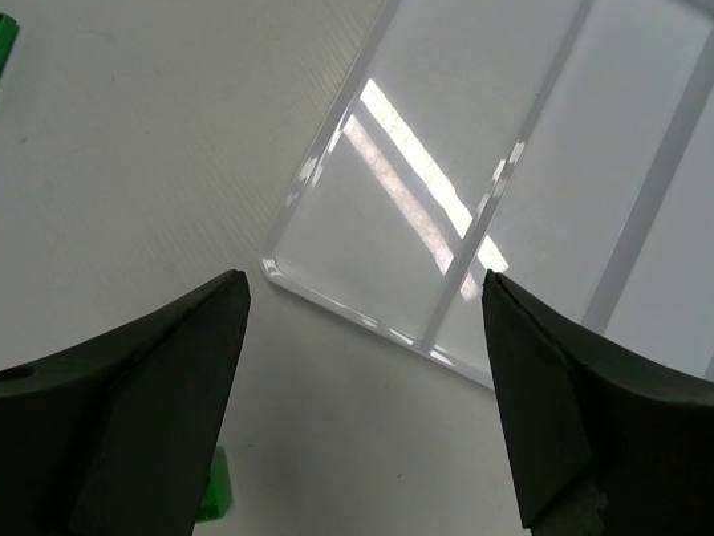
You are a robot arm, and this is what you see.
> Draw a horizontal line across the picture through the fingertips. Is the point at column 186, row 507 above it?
No.
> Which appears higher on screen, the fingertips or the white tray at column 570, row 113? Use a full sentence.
The white tray at column 570, row 113 is higher in the image.
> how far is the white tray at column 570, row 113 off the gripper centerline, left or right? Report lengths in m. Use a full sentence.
Taken left-right from the claw, the white tray at column 570, row 113 is located 0.115 meters to the right.
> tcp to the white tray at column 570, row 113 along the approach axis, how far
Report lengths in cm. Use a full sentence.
Depth-wise, along the approach, the white tray at column 570, row 113 lies in front of the fingers by 16.9 centimeters.
